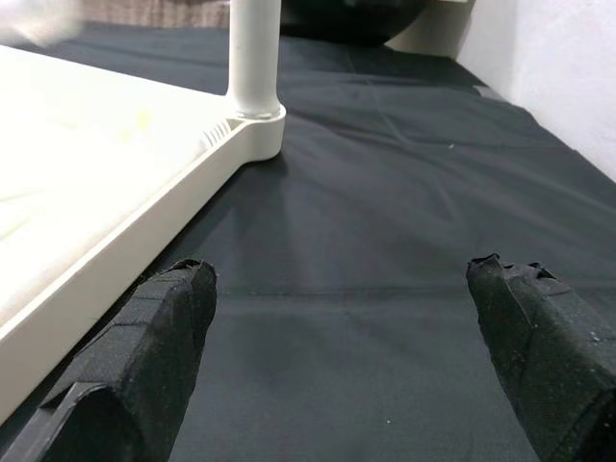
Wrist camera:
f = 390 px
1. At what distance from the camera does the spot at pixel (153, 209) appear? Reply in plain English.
Somewhere near 8 in.
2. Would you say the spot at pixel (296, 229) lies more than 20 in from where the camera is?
No.
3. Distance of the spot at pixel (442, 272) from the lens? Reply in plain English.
Depth: 10 in.
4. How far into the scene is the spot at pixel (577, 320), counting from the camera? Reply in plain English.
About 3 in from the camera.
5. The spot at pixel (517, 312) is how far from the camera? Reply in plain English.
I'd say 3 in.
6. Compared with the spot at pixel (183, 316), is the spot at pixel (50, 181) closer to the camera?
No.
